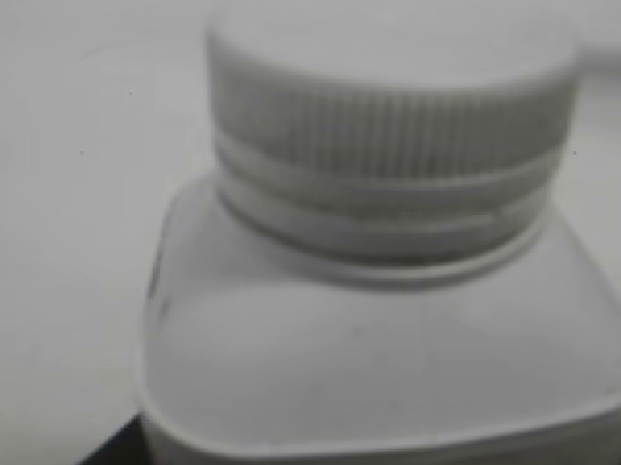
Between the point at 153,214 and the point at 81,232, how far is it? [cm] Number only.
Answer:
2.7
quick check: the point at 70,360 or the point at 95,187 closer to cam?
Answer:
point at 70,360
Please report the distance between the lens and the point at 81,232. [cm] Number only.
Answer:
24.6
